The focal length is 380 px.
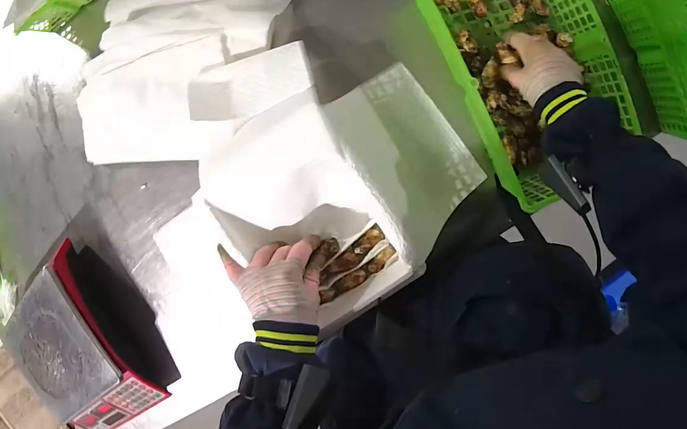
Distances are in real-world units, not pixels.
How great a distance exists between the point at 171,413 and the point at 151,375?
119 millimetres

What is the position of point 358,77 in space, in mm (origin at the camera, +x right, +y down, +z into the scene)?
(15, -187, 491)

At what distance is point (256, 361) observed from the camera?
0.348 meters

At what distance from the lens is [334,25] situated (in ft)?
1.597

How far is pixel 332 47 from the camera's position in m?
0.491

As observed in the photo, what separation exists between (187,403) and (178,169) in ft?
1.371

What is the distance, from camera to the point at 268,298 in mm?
384

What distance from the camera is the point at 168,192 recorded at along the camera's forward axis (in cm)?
52.5

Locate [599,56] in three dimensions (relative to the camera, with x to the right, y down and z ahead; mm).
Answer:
(332, -227, 392)

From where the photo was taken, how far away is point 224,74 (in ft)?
1.485

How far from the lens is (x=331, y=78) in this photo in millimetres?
500

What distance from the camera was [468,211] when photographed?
0.505 m

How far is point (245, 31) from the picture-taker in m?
0.454

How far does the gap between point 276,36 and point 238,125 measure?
160 mm

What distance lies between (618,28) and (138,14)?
2.535 ft

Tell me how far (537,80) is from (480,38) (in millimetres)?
136

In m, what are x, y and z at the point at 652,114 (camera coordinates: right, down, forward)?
(0.508, -0.188, 0.462)
